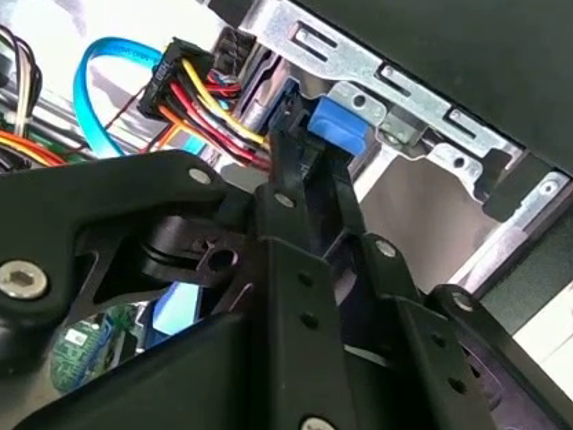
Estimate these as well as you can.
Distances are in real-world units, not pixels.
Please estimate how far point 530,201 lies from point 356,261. approx. 66 mm
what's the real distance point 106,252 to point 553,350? approx. 410 mm
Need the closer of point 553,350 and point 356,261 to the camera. point 356,261
